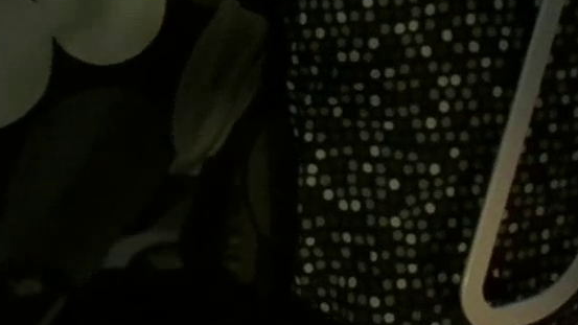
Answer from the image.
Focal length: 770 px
Operator: In the actual world, the dark speckled cushion at x=398, y=29 is how far from point x=549, y=118, in cm? Use a full sentence.
Robot: The estimated distance from point x=549, y=118 to the dark speckled cushion at x=398, y=29 is 8.1 centimetres.
Operator: The dark speckled cushion at x=398, y=29 is how far from the camera, in cm? Use a full sentence.
Robot: From the viewpoint of this photo, the dark speckled cushion at x=398, y=29 is 30.7 centimetres away.
Operator: Tell me the distance from the viewpoint to point x=31, y=68. In cm, please. Use a full sentence.
Robot: The distance between the lens and point x=31, y=68 is 30.3 centimetres.
Operator: point x=425, y=48 further than 10 centimetres from cam
Robot: Yes.
Operator: What's the depth of point x=513, y=237 in this frame, in cm? Use a full sentence.
Robot: Along the camera's viewing axis, point x=513, y=237 is 34.4 centimetres out.
Operator: How far away does point x=65, y=242 sit from the point where this was shot, in cm? Use a full sentence.
Robot: Relative to the camera, point x=65, y=242 sits at a depth of 31.6 centimetres.
